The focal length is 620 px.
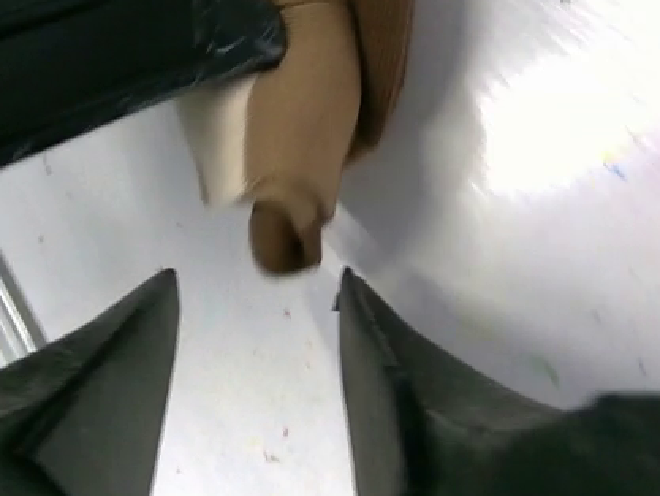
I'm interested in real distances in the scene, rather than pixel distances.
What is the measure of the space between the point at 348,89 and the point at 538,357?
75mm

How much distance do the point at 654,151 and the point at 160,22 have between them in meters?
0.099

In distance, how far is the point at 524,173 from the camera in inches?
5.50

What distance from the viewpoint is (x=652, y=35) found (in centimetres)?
11.8

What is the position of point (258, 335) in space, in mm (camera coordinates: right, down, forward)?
(-24, 29, 208)

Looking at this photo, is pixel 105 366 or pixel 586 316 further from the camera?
pixel 586 316

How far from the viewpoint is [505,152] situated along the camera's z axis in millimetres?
141

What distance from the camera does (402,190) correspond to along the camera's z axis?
0.160m

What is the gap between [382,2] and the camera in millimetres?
127

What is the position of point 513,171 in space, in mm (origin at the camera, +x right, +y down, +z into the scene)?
(41, -17, 141)

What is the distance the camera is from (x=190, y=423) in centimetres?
24.5

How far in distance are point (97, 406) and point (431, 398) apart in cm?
4.6

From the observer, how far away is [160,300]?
12.5 centimetres

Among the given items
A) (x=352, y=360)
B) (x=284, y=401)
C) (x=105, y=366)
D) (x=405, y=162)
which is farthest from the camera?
(x=284, y=401)

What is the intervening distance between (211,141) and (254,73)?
1.8 cm

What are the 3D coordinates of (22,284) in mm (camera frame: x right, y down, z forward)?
(-162, 19, 317)

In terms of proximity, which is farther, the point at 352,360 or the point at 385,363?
the point at 352,360

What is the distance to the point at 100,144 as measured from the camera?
24.2 centimetres

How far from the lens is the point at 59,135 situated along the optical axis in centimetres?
11.5

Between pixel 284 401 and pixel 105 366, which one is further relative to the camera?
pixel 284 401

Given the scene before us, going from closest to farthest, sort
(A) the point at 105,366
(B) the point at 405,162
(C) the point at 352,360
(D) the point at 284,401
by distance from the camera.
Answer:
1. (A) the point at 105,366
2. (C) the point at 352,360
3. (B) the point at 405,162
4. (D) the point at 284,401

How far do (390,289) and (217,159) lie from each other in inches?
2.44

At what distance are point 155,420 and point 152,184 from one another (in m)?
0.120
